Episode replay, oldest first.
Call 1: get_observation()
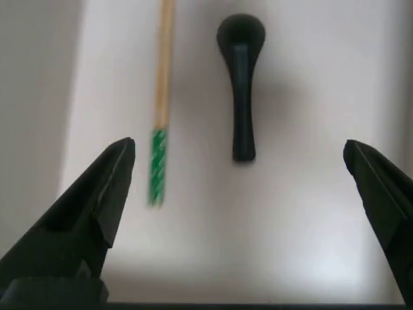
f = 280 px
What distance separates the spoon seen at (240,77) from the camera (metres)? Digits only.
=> 0.258
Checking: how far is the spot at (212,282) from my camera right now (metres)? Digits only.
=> 0.265
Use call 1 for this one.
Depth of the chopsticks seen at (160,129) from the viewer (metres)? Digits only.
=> 0.276
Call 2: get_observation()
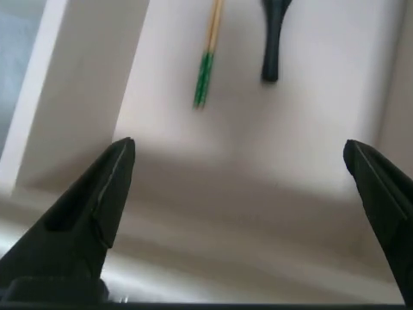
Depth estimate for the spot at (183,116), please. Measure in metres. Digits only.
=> 0.363
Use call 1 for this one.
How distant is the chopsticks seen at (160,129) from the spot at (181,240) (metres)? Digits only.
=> 0.108
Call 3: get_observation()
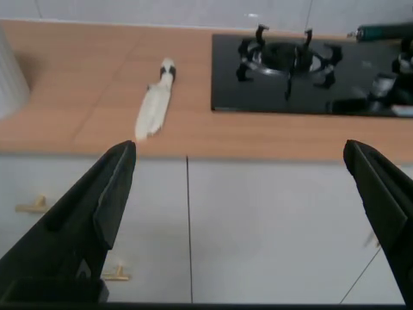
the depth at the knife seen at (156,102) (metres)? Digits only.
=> 0.447
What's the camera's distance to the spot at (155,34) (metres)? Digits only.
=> 0.725
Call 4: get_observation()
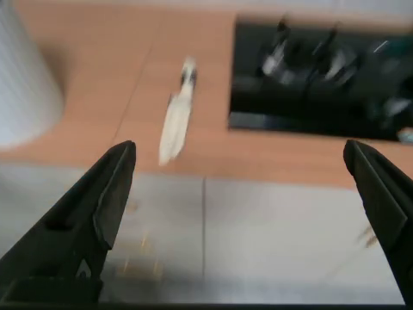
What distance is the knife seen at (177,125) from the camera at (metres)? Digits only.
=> 0.490
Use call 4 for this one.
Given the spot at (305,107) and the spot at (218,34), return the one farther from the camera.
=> spot at (218,34)
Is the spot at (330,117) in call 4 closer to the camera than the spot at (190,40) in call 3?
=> yes
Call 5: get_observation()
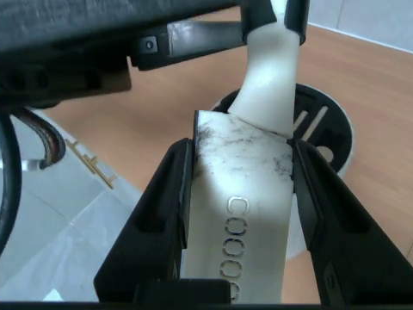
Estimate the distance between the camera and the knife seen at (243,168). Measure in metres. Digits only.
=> 0.118
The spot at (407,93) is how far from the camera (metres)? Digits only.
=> 0.541
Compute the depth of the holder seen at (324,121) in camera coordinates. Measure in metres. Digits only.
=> 0.270
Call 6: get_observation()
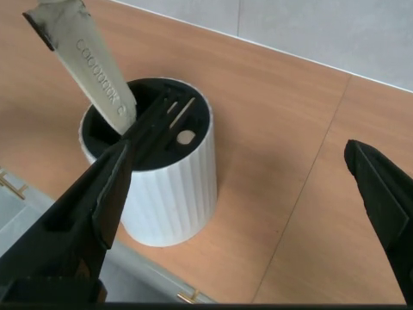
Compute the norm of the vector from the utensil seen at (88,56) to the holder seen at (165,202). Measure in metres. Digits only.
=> 0.169
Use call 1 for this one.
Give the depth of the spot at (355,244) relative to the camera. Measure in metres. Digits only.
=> 0.251
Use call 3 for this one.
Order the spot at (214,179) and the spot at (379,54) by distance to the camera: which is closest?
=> spot at (214,179)
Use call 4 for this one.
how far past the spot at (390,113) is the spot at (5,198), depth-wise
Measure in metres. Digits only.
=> 0.125
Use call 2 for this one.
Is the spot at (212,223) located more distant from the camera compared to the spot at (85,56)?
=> yes
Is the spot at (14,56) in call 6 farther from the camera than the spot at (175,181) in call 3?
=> yes
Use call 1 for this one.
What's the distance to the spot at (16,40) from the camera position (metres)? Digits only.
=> 0.223
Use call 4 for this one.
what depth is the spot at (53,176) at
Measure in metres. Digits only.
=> 0.539
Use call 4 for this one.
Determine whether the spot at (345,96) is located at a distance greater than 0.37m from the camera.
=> yes
